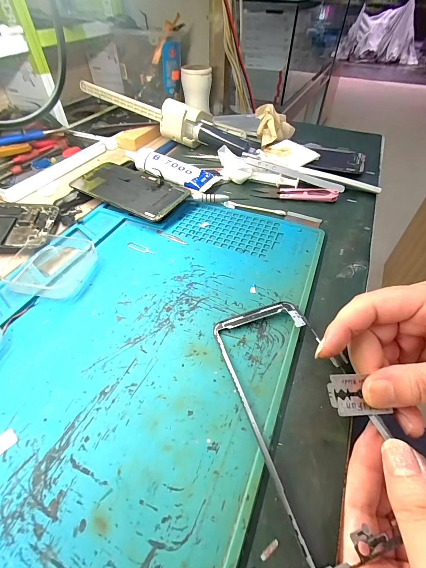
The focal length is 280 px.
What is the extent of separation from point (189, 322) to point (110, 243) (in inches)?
5.05

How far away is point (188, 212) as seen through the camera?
0.322m

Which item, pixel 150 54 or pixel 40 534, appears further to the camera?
pixel 150 54

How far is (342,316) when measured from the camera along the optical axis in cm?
17.5

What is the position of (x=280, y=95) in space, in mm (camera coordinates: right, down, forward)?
(248, -689, 1023)

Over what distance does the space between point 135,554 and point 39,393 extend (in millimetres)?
106

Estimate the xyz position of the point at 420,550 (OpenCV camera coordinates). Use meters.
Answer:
(0.083, 0.107, 0.112)

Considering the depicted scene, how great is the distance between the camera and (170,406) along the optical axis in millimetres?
175

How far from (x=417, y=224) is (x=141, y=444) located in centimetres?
122.7

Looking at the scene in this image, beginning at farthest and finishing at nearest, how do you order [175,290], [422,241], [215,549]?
1. [422,241]
2. [175,290]
3. [215,549]

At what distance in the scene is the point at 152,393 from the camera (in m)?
0.180

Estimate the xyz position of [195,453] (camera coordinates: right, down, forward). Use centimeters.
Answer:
(-1.0, 9.5, 15.7)

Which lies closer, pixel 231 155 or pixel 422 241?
pixel 231 155

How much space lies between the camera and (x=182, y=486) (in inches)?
5.76

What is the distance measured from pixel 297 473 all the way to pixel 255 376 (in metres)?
0.057

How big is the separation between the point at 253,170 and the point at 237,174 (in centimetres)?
2.4

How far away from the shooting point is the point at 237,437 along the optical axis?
0.534 ft

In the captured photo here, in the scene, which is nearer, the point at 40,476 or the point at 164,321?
the point at 40,476

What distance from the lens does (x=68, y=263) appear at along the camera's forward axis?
0.255 meters

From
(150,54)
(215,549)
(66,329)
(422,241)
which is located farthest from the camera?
(422,241)

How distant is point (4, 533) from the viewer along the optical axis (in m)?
0.133

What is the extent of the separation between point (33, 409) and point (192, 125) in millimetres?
409

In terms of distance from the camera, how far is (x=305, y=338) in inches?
8.25
